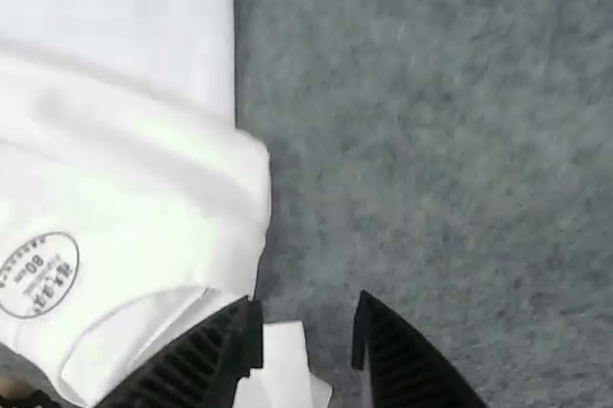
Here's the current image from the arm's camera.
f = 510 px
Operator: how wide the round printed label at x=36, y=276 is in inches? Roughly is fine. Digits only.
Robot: 1
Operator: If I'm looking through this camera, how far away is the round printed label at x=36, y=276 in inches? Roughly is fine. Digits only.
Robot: 8
